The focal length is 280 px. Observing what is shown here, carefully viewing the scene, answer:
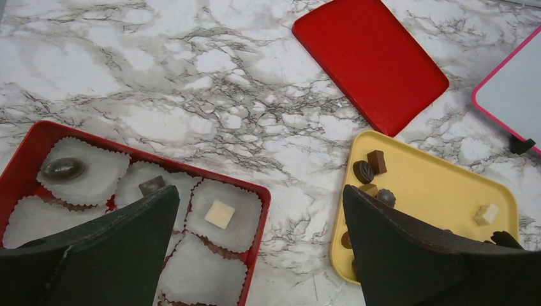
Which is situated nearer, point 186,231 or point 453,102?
point 186,231

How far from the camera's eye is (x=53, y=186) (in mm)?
290

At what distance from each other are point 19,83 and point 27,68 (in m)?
0.021

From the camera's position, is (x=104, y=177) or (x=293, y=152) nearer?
(x=104, y=177)

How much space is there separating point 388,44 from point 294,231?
0.381 meters

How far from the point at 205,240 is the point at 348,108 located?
0.290m

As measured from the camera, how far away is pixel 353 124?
0.434 m

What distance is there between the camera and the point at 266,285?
1.092 feet

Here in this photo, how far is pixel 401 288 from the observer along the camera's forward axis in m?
0.083

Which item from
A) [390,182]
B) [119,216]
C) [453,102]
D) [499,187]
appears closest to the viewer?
[119,216]

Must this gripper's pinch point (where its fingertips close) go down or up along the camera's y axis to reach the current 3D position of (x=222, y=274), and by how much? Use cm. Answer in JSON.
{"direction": "down", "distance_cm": 11.6}

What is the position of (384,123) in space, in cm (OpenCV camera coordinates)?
(18.0, -5.4, 44.6)

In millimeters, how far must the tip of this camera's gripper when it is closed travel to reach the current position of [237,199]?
192

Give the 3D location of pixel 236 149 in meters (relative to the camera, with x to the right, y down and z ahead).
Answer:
(-0.049, -0.009, 0.374)

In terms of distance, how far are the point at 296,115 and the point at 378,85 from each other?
6.43 inches

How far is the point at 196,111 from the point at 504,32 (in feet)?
2.295

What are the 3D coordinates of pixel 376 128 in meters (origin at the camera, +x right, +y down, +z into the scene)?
(0.163, -0.044, 0.434)

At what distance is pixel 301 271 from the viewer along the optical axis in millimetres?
348

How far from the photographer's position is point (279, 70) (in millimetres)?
429

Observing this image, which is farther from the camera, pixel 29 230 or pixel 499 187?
pixel 499 187

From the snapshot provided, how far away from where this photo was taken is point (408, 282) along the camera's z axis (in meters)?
0.079

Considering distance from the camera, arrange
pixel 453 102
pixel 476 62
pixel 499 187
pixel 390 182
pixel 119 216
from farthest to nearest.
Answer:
pixel 476 62 → pixel 453 102 → pixel 499 187 → pixel 390 182 → pixel 119 216

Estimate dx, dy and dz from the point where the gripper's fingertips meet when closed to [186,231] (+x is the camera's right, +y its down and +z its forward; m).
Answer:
(-0.092, 0.067, 0.166)

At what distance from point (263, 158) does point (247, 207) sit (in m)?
0.076

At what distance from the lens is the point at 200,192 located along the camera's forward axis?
12.80 inches

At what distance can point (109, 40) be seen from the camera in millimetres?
374

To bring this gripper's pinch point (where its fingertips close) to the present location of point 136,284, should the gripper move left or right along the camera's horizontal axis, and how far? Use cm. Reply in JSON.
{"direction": "left", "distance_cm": 4.3}
